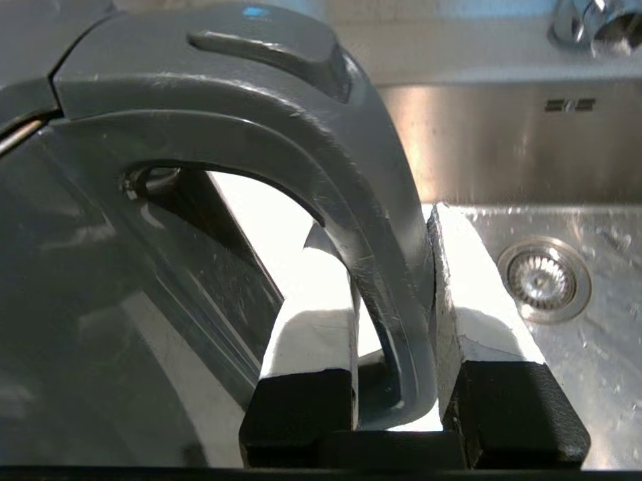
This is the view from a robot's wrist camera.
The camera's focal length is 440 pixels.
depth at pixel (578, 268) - 52.6 cm
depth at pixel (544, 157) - 48.8 cm
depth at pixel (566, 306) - 50.5 cm
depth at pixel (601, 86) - 40.1 cm
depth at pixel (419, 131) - 46.2 cm
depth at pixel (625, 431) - 42.9 cm
